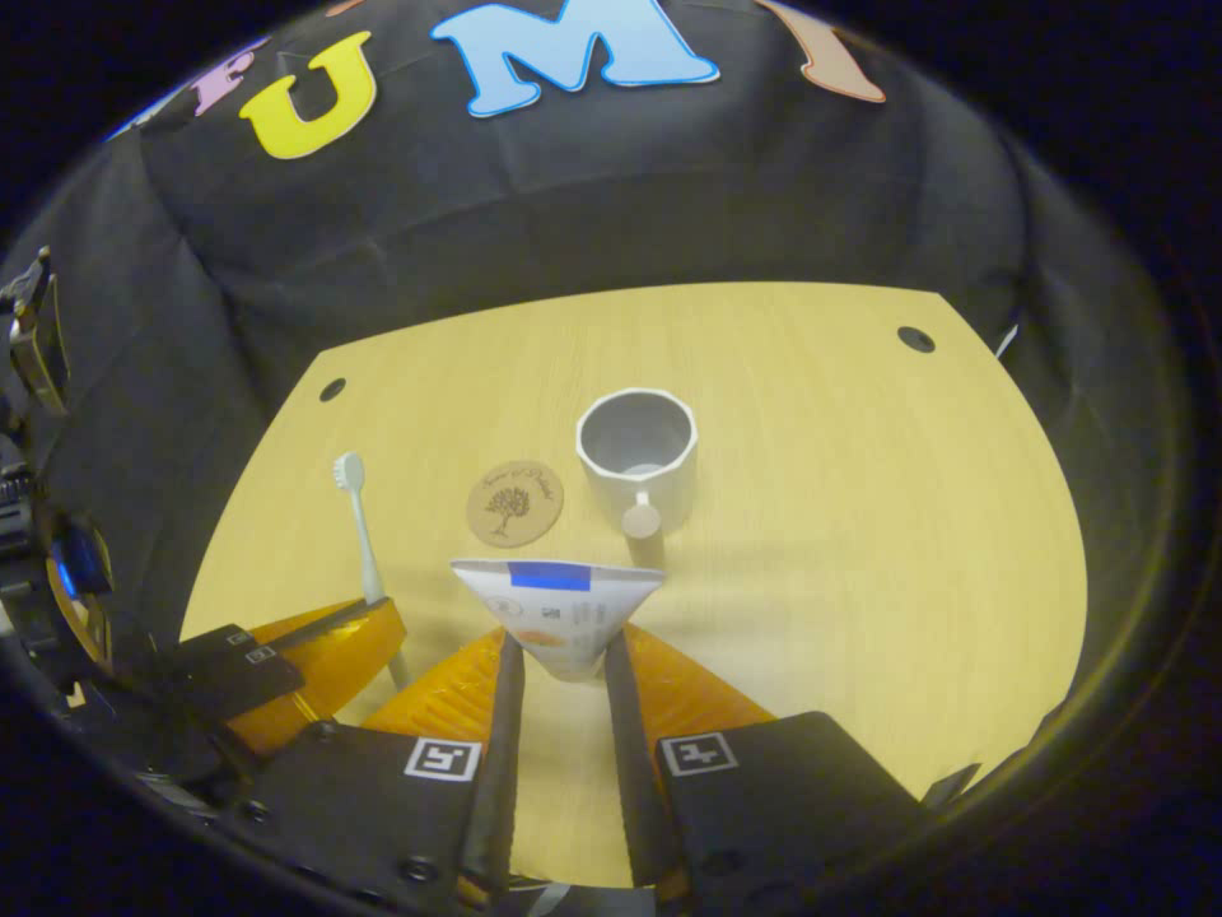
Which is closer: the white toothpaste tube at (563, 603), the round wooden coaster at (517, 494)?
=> Should be the white toothpaste tube.
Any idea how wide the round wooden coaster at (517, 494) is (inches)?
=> About 3.8 inches, judging by the image.
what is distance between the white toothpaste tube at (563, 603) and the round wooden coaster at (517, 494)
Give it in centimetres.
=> Close to 27.8 centimetres.
